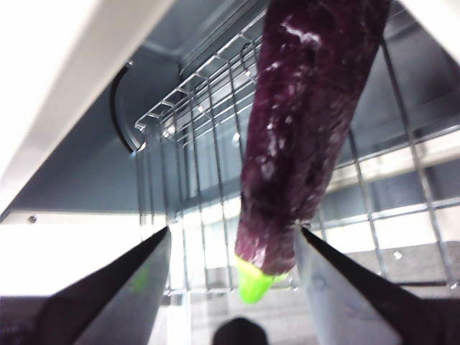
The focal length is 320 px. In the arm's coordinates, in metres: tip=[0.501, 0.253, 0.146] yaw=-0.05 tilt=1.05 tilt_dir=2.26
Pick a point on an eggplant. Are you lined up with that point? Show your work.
Eggplant: at (320, 43)
Where the gripper would land if lowered vertically: (255, 236)
Offset right in the picture ≈ 0.050 m
Offset up in the picture ≈ 0.063 m
Picture right, in the arm's axes = (cos(yaw), sin(yaw)) = (cos(-0.05), sin(-0.05)) = (0.999, -0.050)
Picture up, in the arm's axes = (-sin(yaw), cos(yaw)) = (0.050, 0.999)
Move = offset right × picture right + offset up × picture up = 0.050 × (0.999, -0.050) + 0.063 × (0.050, 0.999) = (0.053, 0.060) m
Target = tip + move = (0.501, 0.253) + (0.053, 0.060) = (0.554, 0.313) m
Distance to move = √(0.053² + 0.060²) = 0.080 m
Lined up (within 0.02 m)? 0.080 ≥ 0.02, so no
